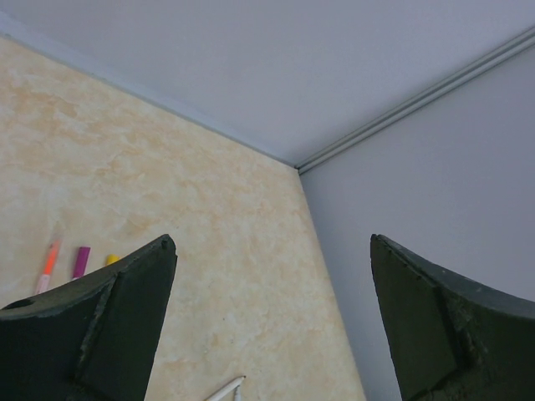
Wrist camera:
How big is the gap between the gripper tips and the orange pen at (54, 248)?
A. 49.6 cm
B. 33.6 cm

B

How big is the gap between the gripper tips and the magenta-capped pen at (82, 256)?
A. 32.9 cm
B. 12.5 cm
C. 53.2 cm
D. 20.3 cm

A

